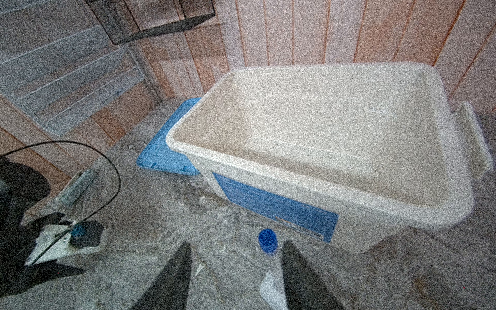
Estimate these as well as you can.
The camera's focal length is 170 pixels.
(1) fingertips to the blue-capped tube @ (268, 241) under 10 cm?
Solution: Yes
